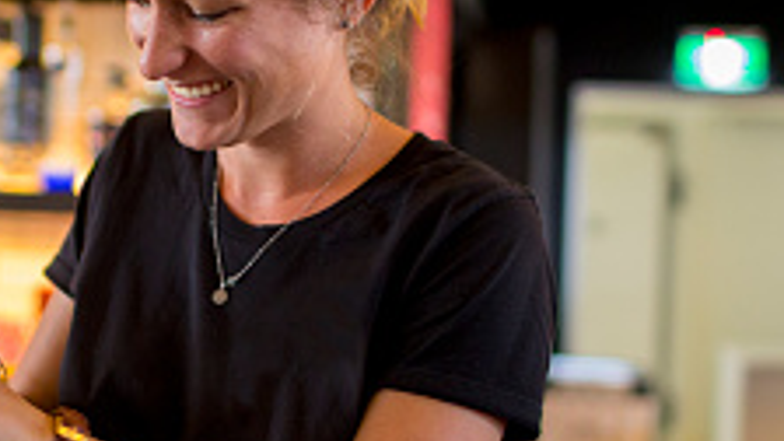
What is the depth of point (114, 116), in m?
3.898
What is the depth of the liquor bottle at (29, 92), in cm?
381.8
